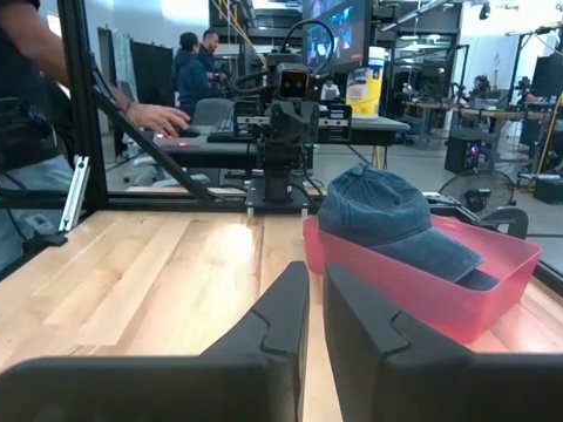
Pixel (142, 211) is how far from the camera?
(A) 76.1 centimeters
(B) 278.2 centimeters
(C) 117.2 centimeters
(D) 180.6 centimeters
(A)
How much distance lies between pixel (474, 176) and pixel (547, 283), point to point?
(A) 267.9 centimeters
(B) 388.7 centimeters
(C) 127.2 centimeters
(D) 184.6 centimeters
(A)
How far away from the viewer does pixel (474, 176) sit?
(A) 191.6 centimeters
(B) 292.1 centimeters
(B)
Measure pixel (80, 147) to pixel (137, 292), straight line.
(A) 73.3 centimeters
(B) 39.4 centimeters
(B)
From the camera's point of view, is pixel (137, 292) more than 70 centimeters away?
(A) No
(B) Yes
(A)
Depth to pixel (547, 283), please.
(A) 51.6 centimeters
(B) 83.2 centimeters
(A)
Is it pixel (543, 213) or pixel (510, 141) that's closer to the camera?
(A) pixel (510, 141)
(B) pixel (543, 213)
(B)
